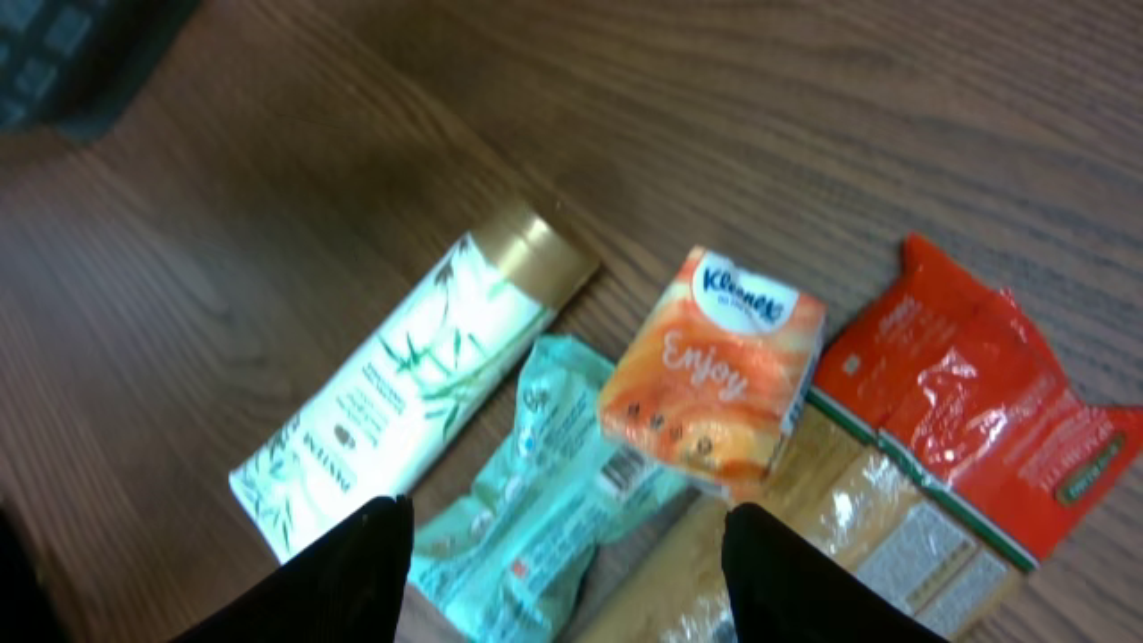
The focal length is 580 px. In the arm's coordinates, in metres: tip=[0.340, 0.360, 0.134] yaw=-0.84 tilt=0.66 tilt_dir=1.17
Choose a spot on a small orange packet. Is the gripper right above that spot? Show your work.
Small orange packet: pixel (704, 392)
Where the gripper would land: (662, 474)
Offset right in the picture ≈ 0.013 m
Offset up in the picture ≈ 0.026 m
Picture right, in the arm's axes = (cos(yaw), sin(yaw)) = (cos(-0.84), sin(-0.84)) = (0.667, -0.745)
Picture up, in the arm's axes = (-sin(yaw), cos(yaw)) = (0.745, 0.667)
Move = offset right · picture right + offset up · picture up = 0.013 · (0.667, -0.745) + 0.026 · (0.745, 0.667) = (0.028, 0.008) m
Target = tip + move = (0.340, 0.360) + (0.028, 0.008) = (0.368, 0.368) m
Distance to move = √(0.028² + 0.008²) = 0.029 m
Lined up (within 0.02 m)? 0.029 ≥ 0.02, so no
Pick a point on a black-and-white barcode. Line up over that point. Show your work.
Black-and-white barcode: pixel (625, 472)
Where the gripper would land: (662, 474)
Offset right in the picture ≈ -0.017 m
Offset up in the picture ≈ -0.002 m
Picture right, in the arm's axes = (cos(yaw), sin(yaw)) = (cos(-0.84), sin(-0.84)) = (0.667, -0.745)
Picture up, in the arm's axes = (-sin(yaw), cos(yaw)) = (0.745, 0.667)
Move = offset right · picture right + offset up · picture up = -0.017 · (0.667, -0.745) + (-0.002) · (0.745, 0.667) = (-0.013, 0.011) m
Target = tip + move = (0.340, 0.360) + (-0.013, 0.011) = (0.327, 0.371) m
Distance to move = √((-0.013)² + 0.011²) = 0.017 m
Lined up to begin with (within 0.02 m)? 0.017 < 0.02, so yes
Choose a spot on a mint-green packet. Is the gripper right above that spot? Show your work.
Mint-green packet: pixel (568, 490)
Where the gripper would land: (662, 474)
Offset right in the picture ≈ -0.038 m
Offset up in the picture ≈ -0.009 m
Picture right, in the arm's axes = (cos(yaw), sin(yaw)) = (cos(-0.84), sin(-0.84)) = (0.667, -0.745)
Picture up, in the arm's axes = (-sin(yaw), cos(yaw)) = (0.745, 0.667)
Move = offset right · picture right + offset up · picture up = -0.038 · (0.667, -0.745) + (-0.009) · (0.745, 0.667) = (-0.032, 0.022) m
Target = tip + move = (0.340, 0.360) + (-0.032, 0.022) = (0.308, 0.382) m
Distance to move = √((-0.032)² + 0.022²) = 0.039 m
Lined up (within 0.02 m)? 0.039 ≥ 0.02, so no
